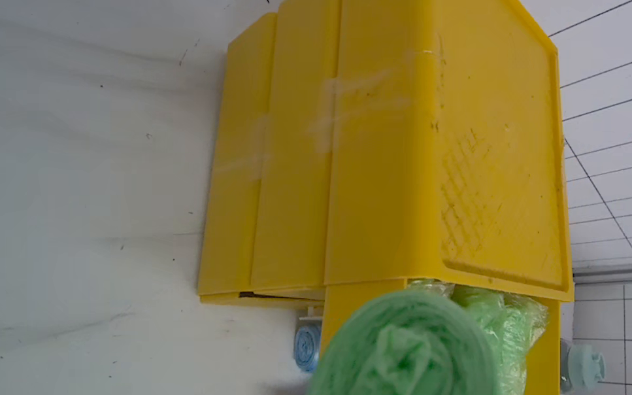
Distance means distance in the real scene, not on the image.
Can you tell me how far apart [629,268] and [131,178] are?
889mm

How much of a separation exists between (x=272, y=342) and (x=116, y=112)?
20.6 centimetres

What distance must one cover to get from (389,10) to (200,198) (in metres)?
0.209

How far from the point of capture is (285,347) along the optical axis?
40.0 centimetres

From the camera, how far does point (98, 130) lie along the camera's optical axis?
0.338 m

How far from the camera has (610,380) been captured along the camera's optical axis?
29.27 inches

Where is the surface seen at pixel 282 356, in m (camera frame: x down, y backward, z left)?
(0.131, -0.396, 0.025)

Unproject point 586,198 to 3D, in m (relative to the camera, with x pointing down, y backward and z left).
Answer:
(0.001, -0.666, -0.454)

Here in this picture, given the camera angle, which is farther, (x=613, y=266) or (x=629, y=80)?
(x=613, y=266)

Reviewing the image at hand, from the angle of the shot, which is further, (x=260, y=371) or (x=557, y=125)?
(x=260, y=371)

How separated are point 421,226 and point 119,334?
0.229m

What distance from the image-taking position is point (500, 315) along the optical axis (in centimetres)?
28.3

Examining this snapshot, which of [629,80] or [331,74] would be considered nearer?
[331,74]

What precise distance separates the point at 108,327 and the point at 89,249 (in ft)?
0.164

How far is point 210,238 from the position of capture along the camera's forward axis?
1.146ft

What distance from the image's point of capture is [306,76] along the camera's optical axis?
11.44 inches

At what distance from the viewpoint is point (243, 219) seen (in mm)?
310

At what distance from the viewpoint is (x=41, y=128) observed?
318 mm

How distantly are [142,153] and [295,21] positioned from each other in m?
0.144

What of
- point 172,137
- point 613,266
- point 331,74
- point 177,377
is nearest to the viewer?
point 331,74

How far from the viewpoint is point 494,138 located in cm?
25.7

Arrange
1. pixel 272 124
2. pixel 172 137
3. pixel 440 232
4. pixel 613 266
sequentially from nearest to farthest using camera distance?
pixel 440 232 → pixel 272 124 → pixel 172 137 → pixel 613 266

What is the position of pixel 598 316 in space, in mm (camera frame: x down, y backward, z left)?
(231, -812, -586)
